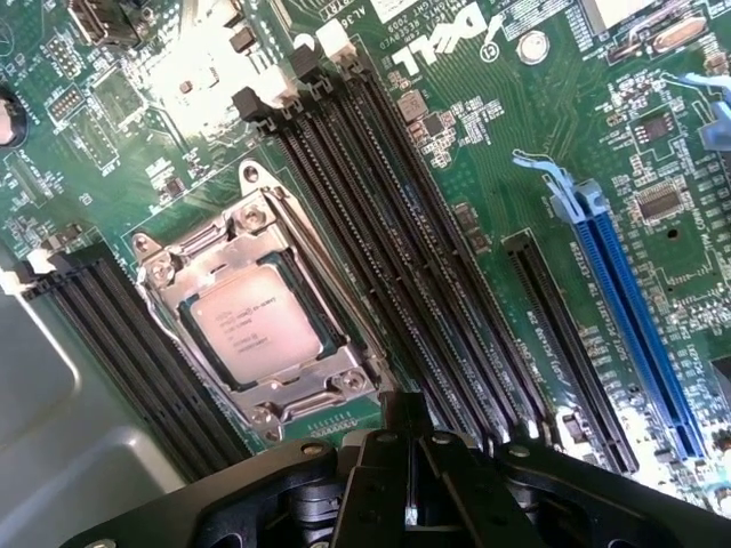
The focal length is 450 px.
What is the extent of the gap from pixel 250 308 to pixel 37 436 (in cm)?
10.1

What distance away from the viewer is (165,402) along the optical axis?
0.193m

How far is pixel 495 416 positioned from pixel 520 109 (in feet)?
0.338

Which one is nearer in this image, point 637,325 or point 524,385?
point 637,325

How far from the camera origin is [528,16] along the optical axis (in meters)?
0.118

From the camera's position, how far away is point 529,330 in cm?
14.9

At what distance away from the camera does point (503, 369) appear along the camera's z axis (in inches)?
6.06

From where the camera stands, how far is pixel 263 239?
0.495ft

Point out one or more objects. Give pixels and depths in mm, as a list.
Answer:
- cpu cover (298, 394): 173 mm
- green motherboard (480, 148): 133 mm

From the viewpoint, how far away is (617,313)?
0.429ft

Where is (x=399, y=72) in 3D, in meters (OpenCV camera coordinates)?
(0.010, -0.060, 0.130)

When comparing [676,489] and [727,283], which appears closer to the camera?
[727,283]

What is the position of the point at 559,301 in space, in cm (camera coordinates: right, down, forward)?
(5.8, 0.7, 13.4)

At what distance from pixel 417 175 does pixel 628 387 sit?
0.326ft

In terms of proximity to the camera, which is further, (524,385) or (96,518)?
(96,518)

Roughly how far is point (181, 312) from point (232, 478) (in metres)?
0.095

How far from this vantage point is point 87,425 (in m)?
0.191

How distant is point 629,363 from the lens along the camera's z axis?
0.476 feet
